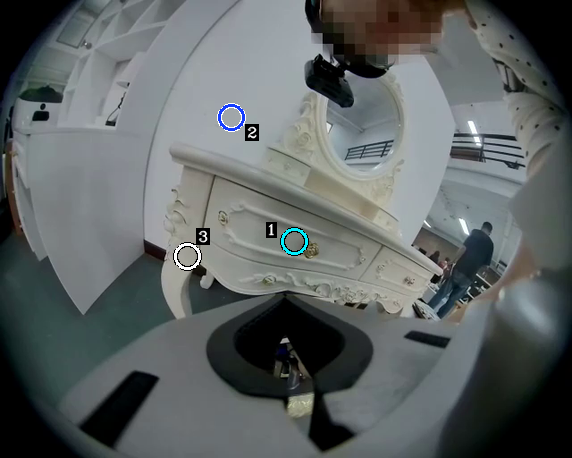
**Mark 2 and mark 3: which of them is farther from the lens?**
mark 2

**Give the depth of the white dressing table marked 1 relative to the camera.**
around 240 mm

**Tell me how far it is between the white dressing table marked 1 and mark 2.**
around 630 mm

